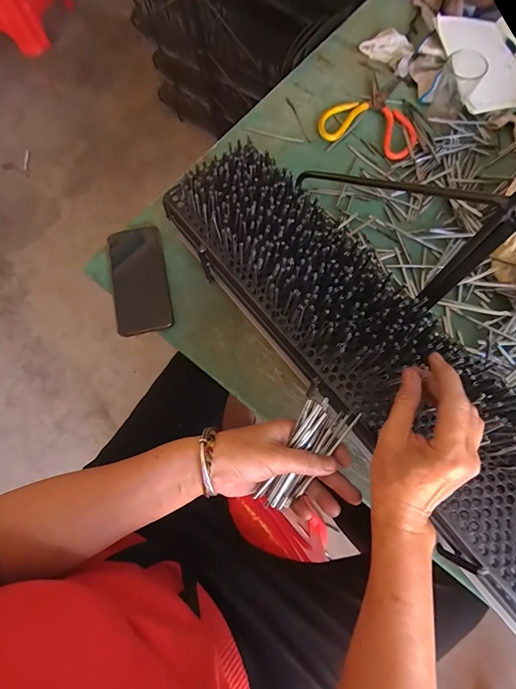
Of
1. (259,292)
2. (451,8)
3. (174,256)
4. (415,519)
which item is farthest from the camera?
(451,8)

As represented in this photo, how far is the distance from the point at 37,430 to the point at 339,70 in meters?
1.198

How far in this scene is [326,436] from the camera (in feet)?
1.109

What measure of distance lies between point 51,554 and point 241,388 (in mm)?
246

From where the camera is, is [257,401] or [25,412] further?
[25,412]

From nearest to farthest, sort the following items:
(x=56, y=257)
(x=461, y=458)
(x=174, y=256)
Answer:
(x=461, y=458) → (x=174, y=256) → (x=56, y=257)

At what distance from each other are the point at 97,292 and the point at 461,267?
110.4 cm

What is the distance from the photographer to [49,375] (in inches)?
44.19

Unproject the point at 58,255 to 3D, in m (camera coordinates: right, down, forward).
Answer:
(-0.723, -0.322, 1.263)

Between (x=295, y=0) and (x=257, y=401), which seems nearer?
(x=257, y=401)

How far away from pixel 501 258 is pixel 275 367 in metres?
0.352

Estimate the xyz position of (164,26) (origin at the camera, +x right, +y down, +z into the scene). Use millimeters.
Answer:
(-286, -977, 1073)

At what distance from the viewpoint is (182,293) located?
1.635 ft

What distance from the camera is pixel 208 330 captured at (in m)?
0.480

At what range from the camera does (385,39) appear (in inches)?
24.51

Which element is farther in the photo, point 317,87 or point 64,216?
point 64,216

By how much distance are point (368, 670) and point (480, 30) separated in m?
0.910

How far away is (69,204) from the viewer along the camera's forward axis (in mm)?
1383

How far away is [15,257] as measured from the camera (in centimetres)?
131.2

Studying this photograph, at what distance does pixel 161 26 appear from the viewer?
107.5 cm

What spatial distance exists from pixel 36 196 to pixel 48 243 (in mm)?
259

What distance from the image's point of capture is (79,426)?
1.065 metres

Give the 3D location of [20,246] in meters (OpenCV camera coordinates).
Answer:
(-0.880, -0.363, 1.291)
